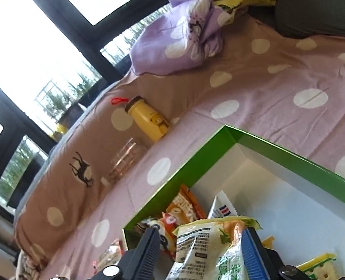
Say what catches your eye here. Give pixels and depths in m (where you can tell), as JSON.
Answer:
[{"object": "green-rimmed box", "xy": [328, 169]}, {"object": "polka-dot bedspread", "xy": [319, 68], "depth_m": 0.342}]

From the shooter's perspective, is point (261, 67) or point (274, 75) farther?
point (261, 67)

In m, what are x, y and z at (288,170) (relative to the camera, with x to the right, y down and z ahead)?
(0.118, 0.027, 0.182)

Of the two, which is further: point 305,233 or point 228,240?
point 305,233

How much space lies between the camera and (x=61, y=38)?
1021mm

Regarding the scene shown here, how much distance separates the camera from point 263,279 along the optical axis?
6.2 centimetres

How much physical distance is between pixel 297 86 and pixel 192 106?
283 millimetres

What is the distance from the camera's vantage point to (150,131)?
0.55 m

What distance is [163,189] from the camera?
0.25 m

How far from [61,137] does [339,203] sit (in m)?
1.36

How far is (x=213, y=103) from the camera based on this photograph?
0.49 m

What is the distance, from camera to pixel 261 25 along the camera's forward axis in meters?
0.56

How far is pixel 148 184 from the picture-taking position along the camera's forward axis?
418 millimetres

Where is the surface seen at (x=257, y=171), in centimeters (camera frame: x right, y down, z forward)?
(11.4, 4.1, 25.4)

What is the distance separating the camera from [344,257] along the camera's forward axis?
108 mm

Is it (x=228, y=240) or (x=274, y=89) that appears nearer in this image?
(x=228, y=240)

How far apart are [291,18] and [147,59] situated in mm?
466

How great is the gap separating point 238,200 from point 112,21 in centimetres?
124.2
